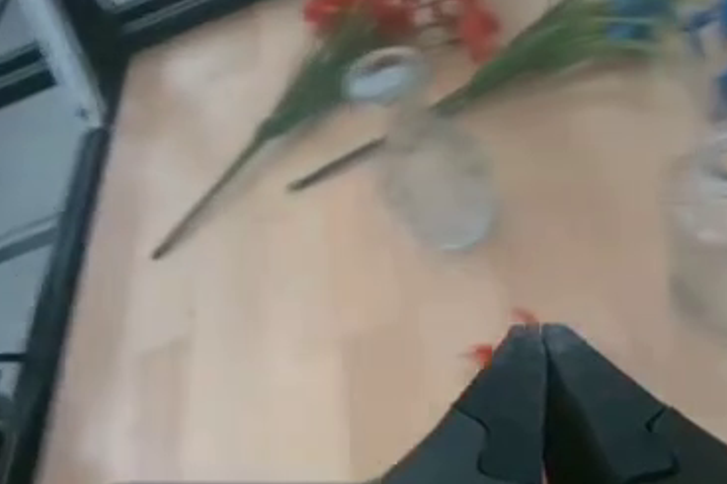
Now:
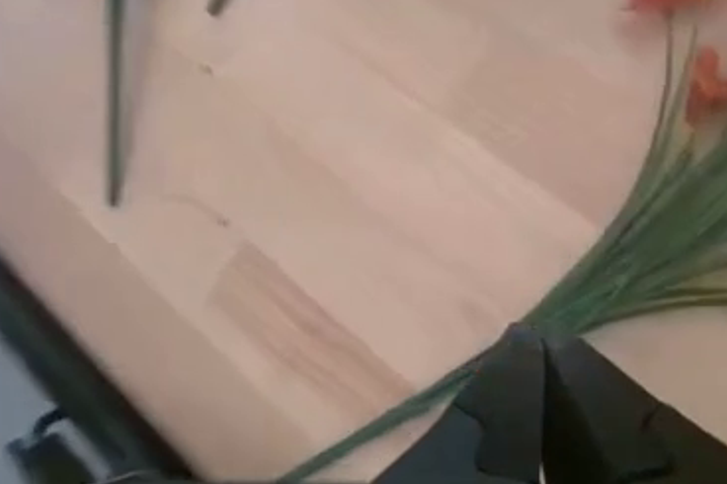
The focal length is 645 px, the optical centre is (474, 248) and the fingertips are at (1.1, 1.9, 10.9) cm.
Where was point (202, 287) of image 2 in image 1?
[147, 345]
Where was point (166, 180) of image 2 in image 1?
[186, 267]
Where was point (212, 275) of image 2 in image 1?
[158, 342]
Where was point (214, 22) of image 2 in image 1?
[288, 194]
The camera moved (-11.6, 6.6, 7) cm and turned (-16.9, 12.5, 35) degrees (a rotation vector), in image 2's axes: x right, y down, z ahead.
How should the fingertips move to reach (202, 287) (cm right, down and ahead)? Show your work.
Same point in image 1: (147, 345)
Lens distortion: small
Without the rotation = (147, 345) rotated by (16.9, -12.5, -35) degrees = (49, 394)
Parallax in x = 49 - 202 = -153 px
Pixels from centre = 49 - 474 = -425 px
Depth = (focal length * move right - pixels from centre * move ahead) / parallax = (645 * (-11.6) - (-425) * 7) / (-153) = (-7482 - (-2975)) / (-153) = -4507 / (-153) = 29.5 cm
Right of the camera = (x - centre x) * depth / focal length = (202 - 474) * 29.5 / 645 = -12.4 cm
Down from the camera = (y - centre y) * depth / focal length = (287 - 248) * 29.5 / 645 = 1.8 cm
Offset = (right, down, depth) - fingertips = (-12.4, 1.8, 29.5) - (1.1, 1.9, 10.9) = (-13.5, -0.1, 18.6) cm
Between the fingers? no
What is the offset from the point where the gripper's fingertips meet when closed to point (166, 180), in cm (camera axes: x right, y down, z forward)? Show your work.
Same point in image 1: (186, 267)
Lens distortion: small
Without the rotation = (186, 267) rotated by (16.9, -12.5, -35) degrees = (22, 306)
Parallax in x = 22 - 166 = -144 px
Pixels from centre = 22 - 474 = -452 px
Depth = (focal length * move right - pixels from centre * move ahead) / parallax = (645 * (-11.6) - (-452) * 7) / (-144) = (-7482 - (-3164)) / (-144) = -4318 / (-144) = 30.0 cm
Right of the camera = (x - centre x) * depth / focal length = (166 - 474) * 30.0 / 645 = -14.3 cm
Down from the camera = (y - centre y) * depth / focal length = (180 - 248) * 30.0 / 645 = -3.2 cm
Offset = (right, down, depth) - fingertips = (-14.3, -3.2, 30.0) - (1.1, 1.9, 10.9) = (-15.4, -5.1, 19.1) cm
Between the fingers? no
